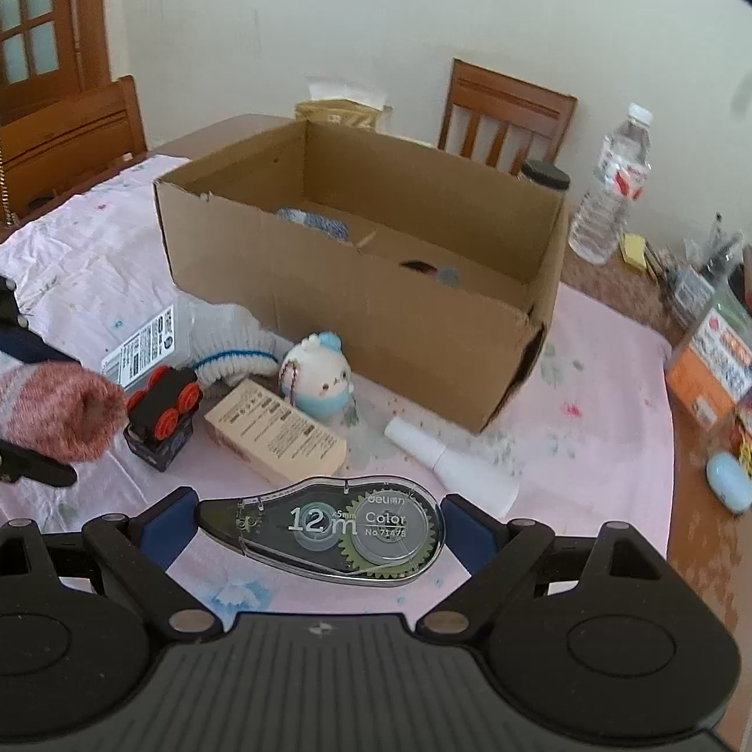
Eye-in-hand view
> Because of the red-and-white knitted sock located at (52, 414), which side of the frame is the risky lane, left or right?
left
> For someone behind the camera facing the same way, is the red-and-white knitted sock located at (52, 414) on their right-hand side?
no
